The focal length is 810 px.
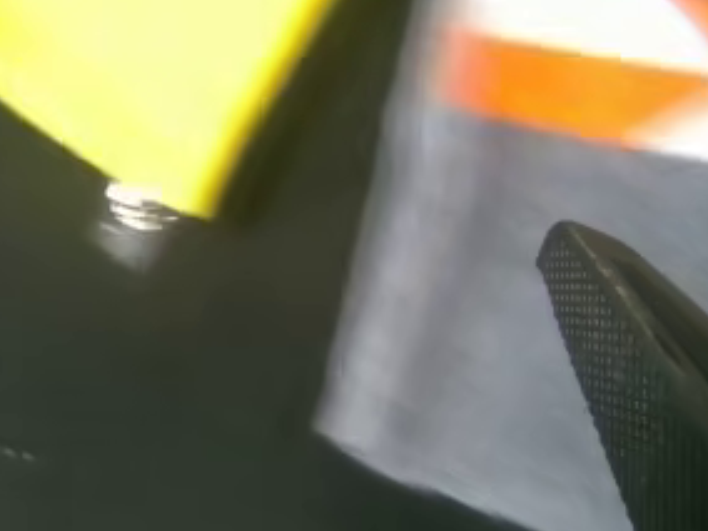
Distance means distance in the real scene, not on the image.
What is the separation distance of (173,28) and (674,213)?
0.453 ft

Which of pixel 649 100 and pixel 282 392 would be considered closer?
pixel 649 100

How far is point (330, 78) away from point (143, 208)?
6.9cm

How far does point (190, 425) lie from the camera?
0.252 m

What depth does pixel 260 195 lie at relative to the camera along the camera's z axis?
238mm

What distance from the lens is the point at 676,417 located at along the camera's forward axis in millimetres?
100

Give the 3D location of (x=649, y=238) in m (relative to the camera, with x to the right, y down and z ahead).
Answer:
(0.067, -0.006, 0.209)

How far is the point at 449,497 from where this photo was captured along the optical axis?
232mm

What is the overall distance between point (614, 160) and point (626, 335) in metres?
0.105

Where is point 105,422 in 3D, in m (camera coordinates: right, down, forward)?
(-0.082, 0.052, 0.258)

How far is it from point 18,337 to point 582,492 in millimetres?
178

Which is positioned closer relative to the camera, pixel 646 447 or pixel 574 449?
pixel 646 447

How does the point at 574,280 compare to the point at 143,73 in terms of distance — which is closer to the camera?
the point at 574,280

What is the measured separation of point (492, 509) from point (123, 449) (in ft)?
0.379

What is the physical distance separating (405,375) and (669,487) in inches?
5.06

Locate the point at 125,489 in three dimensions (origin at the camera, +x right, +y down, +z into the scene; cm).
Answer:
(-7.6, 7.5, 26.0)

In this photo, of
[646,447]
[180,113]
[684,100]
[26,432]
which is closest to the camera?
[646,447]

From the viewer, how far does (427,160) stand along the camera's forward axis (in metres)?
0.221

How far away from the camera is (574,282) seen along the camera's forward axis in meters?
0.126

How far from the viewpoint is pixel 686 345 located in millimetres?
107

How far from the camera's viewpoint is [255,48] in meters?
0.224

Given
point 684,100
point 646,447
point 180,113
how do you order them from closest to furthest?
1. point 646,447
2. point 684,100
3. point 180,113

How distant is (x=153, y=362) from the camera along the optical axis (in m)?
0.252
